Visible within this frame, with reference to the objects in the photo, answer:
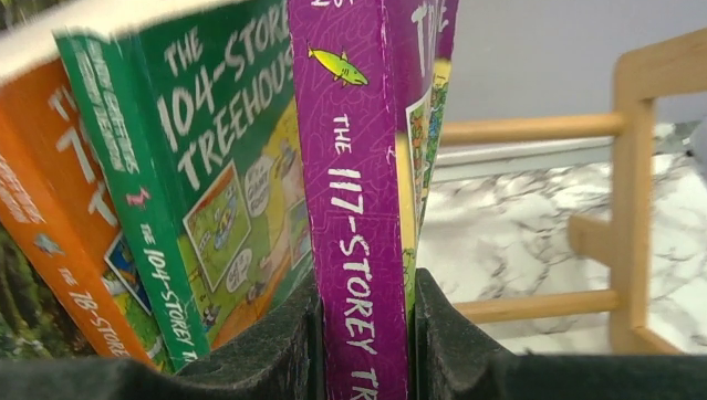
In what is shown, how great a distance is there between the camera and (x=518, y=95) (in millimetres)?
412

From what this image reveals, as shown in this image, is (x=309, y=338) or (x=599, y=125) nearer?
(x=309, y=338)

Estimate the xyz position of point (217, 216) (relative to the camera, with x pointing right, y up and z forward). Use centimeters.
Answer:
(-5.2, -0.6, 18.8)

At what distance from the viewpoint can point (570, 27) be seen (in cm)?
36.6

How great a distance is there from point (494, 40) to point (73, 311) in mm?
327

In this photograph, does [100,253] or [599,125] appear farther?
[599,125]

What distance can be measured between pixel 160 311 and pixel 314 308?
0.350 feet

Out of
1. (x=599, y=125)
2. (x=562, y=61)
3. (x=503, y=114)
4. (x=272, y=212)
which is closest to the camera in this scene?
(x=272, y=212)

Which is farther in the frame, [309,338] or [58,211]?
[58,211]

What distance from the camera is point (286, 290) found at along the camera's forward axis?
0.262 meters

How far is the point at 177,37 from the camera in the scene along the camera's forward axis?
154 millimetres

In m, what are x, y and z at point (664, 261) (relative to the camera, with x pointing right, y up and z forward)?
(0.253, -0.050, 0.366)

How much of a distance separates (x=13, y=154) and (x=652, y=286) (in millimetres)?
399

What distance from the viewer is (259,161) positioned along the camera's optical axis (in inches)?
8.38

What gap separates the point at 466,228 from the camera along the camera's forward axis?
1.306ft

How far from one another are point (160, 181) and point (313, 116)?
0.264 feet

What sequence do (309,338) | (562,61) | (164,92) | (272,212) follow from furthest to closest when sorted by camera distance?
(562,61), (272,212), (164,92), (309,338)

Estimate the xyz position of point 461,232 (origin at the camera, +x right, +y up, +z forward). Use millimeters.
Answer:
(91, -27, 395)

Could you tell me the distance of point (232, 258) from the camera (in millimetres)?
204

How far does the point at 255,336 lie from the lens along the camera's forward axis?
0.299ft

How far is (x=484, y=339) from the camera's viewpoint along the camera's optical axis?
0.086 metres

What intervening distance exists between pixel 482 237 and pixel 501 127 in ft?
0.421

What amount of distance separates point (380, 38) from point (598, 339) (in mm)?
325
